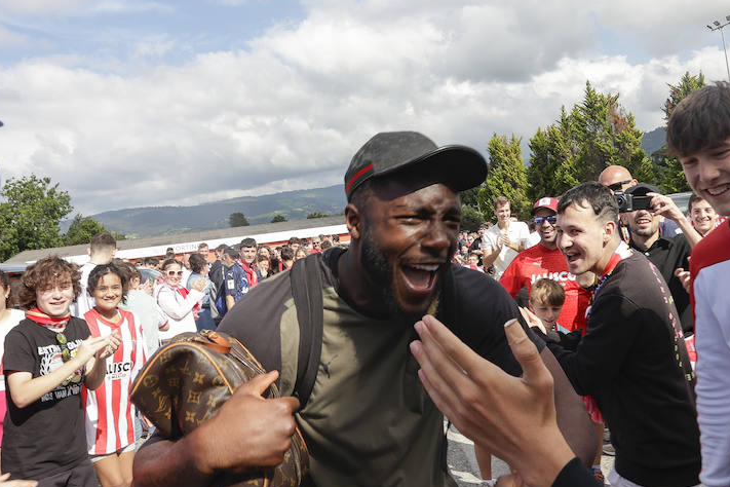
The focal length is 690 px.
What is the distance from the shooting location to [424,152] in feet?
7.78

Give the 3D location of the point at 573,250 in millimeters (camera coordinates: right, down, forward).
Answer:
(1292, 41, 4187)

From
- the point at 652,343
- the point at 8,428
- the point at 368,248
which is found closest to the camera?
the point at 368,248

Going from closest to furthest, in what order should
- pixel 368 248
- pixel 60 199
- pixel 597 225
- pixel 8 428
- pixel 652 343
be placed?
pixel 368 248
pixel 652 343
pixel 597 225
pixel 8 428
pixel 60 199

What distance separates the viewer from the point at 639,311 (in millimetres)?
3327

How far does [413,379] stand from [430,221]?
1.92 ft

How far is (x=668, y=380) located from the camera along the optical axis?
3.47 m

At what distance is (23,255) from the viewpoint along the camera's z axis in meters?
69.0

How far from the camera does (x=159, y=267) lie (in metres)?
14.0

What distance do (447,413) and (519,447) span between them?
0.19 m

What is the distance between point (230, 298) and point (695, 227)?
751 centimetres

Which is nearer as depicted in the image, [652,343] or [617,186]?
[652,343]

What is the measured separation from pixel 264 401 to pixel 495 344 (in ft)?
3.54

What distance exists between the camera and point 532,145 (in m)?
63.5

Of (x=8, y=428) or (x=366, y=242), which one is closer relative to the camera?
(x=366, y=242)

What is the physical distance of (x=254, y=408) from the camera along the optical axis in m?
1.78

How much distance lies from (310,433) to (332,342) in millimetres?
302

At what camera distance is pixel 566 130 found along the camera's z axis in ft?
196

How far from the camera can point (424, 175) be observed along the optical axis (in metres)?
2.41

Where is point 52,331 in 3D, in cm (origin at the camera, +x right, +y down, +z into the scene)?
(-222, 62, 532)

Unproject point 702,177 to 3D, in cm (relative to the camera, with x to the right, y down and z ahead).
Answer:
(155, -30, 303)

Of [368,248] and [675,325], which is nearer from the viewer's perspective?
[368,248]

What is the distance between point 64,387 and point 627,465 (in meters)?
3.84
